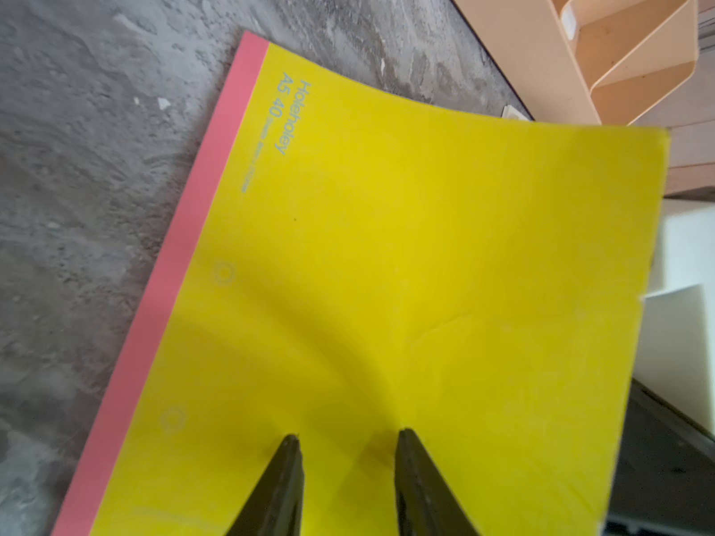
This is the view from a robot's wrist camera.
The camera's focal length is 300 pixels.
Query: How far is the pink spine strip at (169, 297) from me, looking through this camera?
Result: 10 cm.
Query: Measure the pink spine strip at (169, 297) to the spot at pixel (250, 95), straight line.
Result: 8 cm.
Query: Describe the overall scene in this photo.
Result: A bright yellow pad or notebook with a pinkish-red strip along one edge lies on a mottled grey surface, its far side curling up. Two dark gripper tips reach in from the bottom of the view. Along the right side are partly visible objects, including a peach-coloured item with compartments, something white and something dark.
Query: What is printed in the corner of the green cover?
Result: The cover is yellow; it reads "Holeholey A5 40" plus smaller text.
